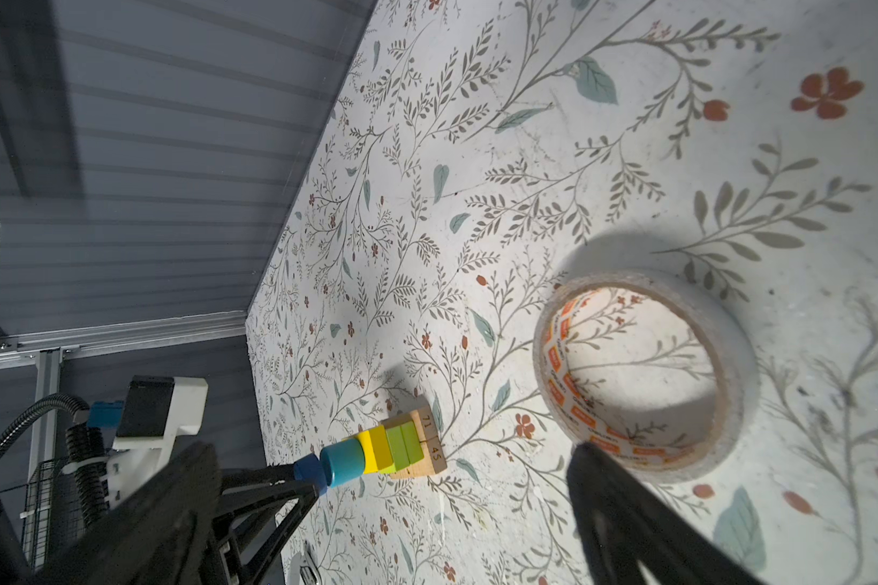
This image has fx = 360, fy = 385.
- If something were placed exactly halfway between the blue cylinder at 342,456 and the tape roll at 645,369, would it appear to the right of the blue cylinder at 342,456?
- yes
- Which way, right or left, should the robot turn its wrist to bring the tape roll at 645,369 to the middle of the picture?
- right
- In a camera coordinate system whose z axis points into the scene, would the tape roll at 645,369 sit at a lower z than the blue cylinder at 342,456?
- yes
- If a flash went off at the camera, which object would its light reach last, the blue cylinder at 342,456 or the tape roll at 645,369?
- the blue cylinder
